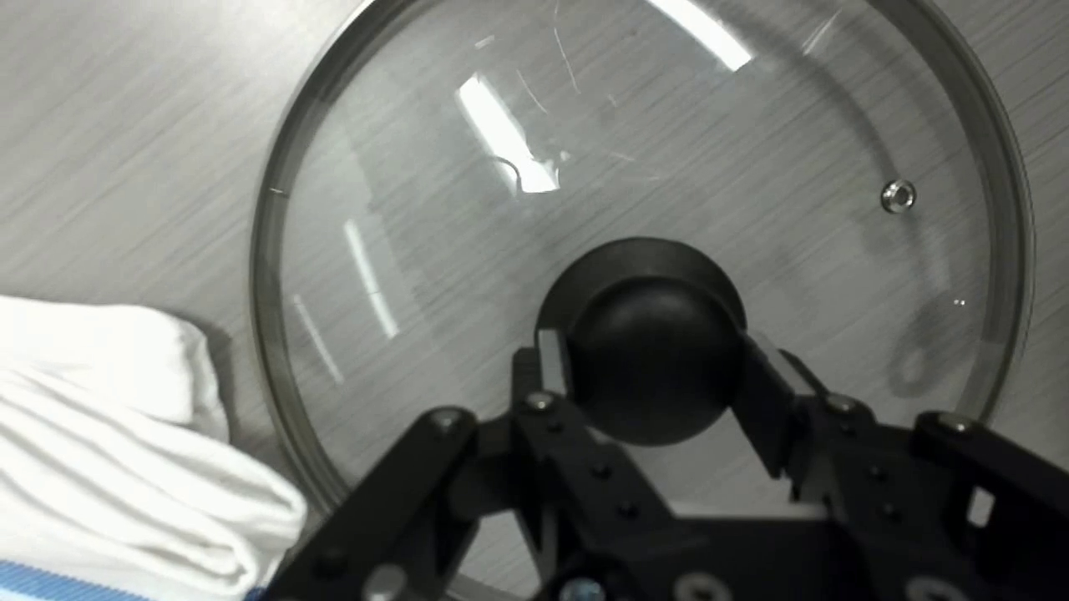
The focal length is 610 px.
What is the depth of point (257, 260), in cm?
20.9
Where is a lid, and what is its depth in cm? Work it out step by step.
Position in the image: (777, 132)
Endpoints: (252, 268), (1019, 162)
Apparent size = √((1019 − 252)² + (268 − 162)²) = 774 px
Actual size ≈ 26.0 cm
Distance from the camera = focal length × actual size ÷ apparent size = 610 × 26.0 ÷ 774 = 20.5 cm
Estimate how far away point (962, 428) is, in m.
0.116
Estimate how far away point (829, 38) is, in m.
0.204
